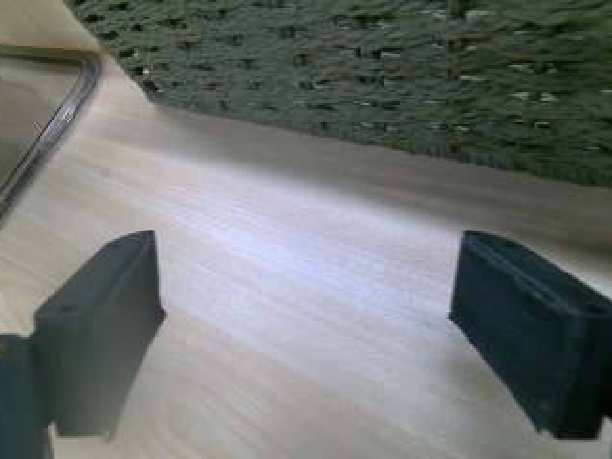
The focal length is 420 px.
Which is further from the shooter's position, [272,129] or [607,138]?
[272,129]

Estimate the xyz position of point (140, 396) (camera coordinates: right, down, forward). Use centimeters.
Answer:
(-6.4, 6.5, 15.5)

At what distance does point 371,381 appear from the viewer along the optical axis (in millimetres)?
132

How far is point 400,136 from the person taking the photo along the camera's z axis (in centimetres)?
15.5

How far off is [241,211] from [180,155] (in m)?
0.054

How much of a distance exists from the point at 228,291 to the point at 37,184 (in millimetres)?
161

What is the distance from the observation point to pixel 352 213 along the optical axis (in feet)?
0.522

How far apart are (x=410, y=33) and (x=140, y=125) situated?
0.166 metres

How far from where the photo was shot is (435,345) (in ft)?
0.429

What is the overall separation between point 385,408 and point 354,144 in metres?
0.099

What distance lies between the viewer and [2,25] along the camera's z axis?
305 millimetres

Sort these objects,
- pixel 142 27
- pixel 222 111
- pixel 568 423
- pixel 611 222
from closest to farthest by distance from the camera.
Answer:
pixel 568 423 < pixel 611 222 < pixel 142 27 < pixel 222 111

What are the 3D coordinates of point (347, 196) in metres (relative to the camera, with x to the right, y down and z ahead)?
(0.016, -0.013, 0.163)

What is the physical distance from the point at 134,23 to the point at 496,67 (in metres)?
0.140

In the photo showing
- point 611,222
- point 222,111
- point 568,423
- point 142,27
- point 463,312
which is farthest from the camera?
point 222,111

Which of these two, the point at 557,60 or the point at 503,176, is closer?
the point at 557,60

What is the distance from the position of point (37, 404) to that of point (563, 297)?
7.8 centimetres

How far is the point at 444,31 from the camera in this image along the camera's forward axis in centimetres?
10.9

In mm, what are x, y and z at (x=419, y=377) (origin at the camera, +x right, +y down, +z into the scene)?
(34, 44, 128)

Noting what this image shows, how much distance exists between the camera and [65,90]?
0.887ft

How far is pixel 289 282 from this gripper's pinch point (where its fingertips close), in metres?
0.045

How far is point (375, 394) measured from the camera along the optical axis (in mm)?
130

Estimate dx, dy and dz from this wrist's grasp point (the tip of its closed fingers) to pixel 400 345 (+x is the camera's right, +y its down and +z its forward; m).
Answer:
(0.031, 0.030, 0.021)

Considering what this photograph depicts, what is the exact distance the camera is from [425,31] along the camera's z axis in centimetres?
11.1

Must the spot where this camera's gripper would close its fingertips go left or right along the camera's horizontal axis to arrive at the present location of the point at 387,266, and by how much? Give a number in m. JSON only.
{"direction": "right", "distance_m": 0.029}

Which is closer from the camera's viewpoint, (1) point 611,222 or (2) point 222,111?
(1) point 611,222

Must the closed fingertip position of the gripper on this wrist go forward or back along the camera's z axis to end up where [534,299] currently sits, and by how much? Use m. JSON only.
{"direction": "back", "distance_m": 0.040}
